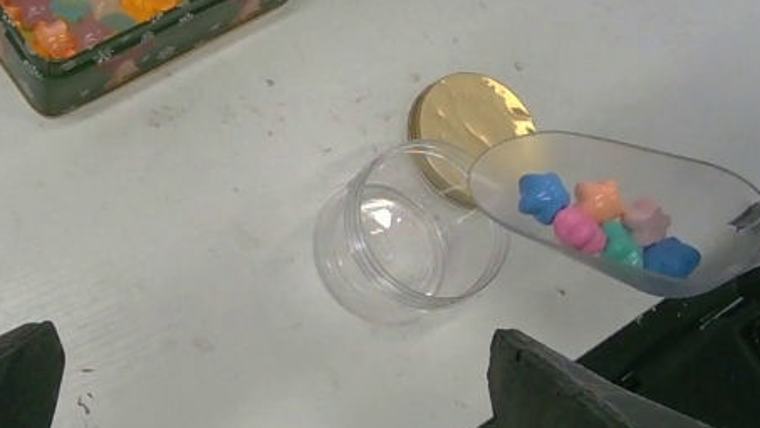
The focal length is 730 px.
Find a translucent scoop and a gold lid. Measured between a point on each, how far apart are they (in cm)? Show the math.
Translucent scoop: pixel (713, 203), depth ≈ 29.0 cm
Gold lid: pixel (467, 111), depth ≈ 43.4 cm
Offset in the image plane ≈ 9.3 cm
Depth offset = 43.4 − 29.0 = 14.4 cm
Total distance = √(offset in the image plane² + depth offset²) = √(9.3² + 14.4²) = 17.1 cm
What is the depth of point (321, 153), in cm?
40.7
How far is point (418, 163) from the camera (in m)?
0.425
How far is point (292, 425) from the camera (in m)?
0.361
